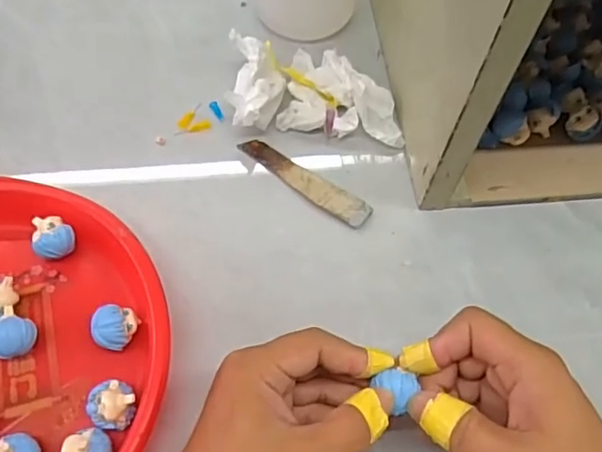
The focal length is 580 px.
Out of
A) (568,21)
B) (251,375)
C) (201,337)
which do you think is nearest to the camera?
(251,375)

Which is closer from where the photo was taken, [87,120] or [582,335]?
[582,335]

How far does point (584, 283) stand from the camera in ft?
1.36

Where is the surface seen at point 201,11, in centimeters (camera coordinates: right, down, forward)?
(-9.3, -20.1, 54.1)

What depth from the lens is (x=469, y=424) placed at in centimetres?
28.7

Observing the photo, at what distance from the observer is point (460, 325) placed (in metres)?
0.31

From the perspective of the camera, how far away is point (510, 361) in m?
0.29

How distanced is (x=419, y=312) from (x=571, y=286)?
11.4cm

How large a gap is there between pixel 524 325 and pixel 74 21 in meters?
0.45

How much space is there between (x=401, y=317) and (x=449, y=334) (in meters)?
0.09

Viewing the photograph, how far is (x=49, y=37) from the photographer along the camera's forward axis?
1.655ft

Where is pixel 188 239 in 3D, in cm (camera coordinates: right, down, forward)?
(-8.2, 1.0, 42.2)

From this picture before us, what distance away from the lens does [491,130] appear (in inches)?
18.12

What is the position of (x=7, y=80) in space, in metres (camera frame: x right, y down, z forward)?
(-0.243, -0.120, 0.479)

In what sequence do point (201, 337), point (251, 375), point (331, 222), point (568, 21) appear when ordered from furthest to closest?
point (568, 21)
point (331, 222)
point (201, 337)
point (251, 375)

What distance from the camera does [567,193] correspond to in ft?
1.48

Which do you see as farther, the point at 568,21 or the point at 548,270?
the point at 568,21

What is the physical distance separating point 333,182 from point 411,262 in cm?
8.7

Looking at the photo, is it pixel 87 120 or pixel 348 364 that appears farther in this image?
pixel 87 120

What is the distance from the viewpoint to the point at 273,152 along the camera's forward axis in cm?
46.3

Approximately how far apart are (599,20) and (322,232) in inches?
12.81

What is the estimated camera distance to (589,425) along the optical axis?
280 millimetres

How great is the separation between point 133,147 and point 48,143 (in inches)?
2.59
